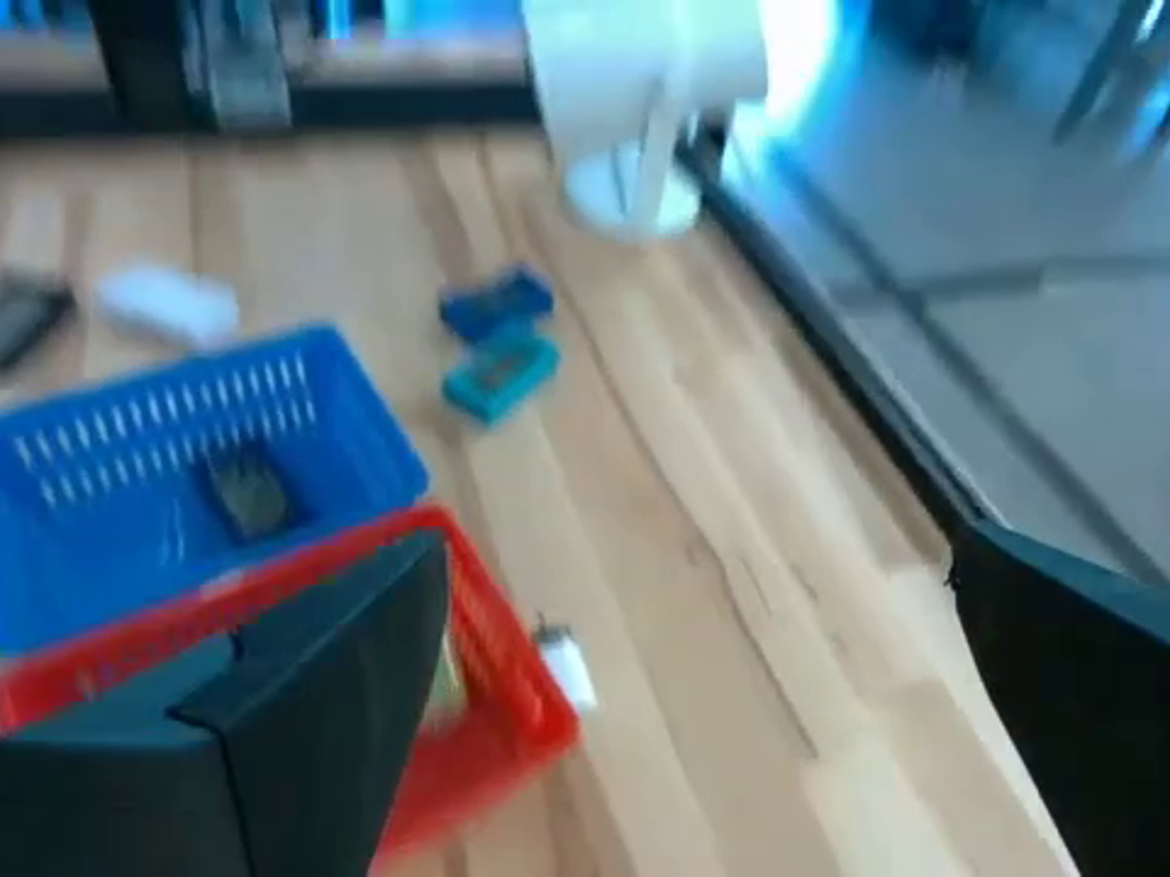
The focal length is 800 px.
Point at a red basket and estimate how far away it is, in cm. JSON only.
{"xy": [40, 690], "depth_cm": 25.7}
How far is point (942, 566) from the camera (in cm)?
41.9
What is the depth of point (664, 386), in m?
0.48
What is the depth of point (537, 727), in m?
0.29
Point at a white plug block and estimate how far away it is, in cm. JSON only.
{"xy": [157, 300], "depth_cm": 43.3}
